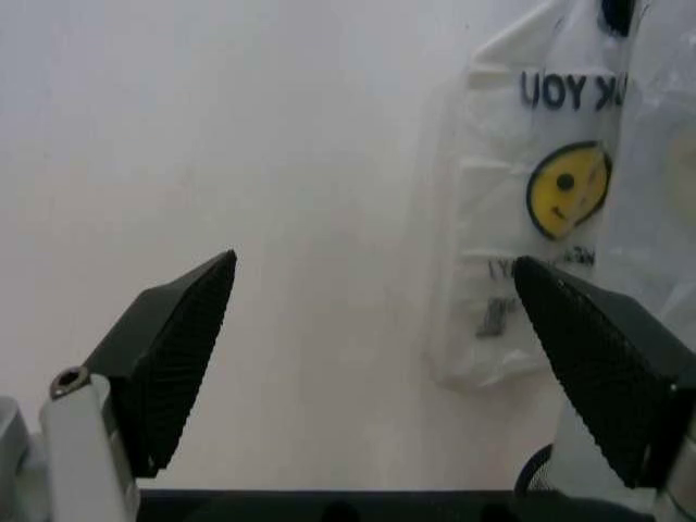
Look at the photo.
further back: the wall near <326, 163> or the surface at <269, 373>: surface at <269, 373>
further back: the surface at <411, 395> or the surface at <414, 179>: surface at <411, 395>
further back: the surface at <303, 363> or the bag near <557, 207>: surface at <303, 363>
further back: the surface at <40, 91> or the surface at <395, 431>: surface at <395, 431>
the surface at <507, 401> distance from lens (centimeters): 50.4
